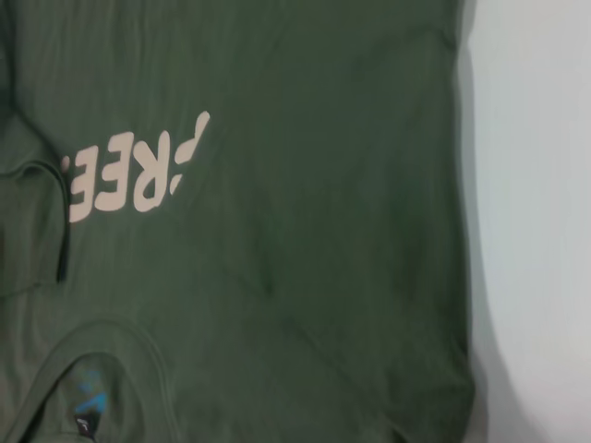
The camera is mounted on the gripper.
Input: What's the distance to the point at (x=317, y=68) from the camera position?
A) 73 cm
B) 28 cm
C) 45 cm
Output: B
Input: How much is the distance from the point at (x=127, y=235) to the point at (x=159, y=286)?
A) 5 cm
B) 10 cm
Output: A
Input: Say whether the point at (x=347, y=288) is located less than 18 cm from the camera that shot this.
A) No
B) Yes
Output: A
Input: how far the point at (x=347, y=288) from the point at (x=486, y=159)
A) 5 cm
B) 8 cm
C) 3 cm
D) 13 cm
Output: B
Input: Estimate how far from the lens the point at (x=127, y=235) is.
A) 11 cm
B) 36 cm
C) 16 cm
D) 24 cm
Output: B
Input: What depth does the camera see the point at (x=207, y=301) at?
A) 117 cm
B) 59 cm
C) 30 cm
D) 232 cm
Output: C
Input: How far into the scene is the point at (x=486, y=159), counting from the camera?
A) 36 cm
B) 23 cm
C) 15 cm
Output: B
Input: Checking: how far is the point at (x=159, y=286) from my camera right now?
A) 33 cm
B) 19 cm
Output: A
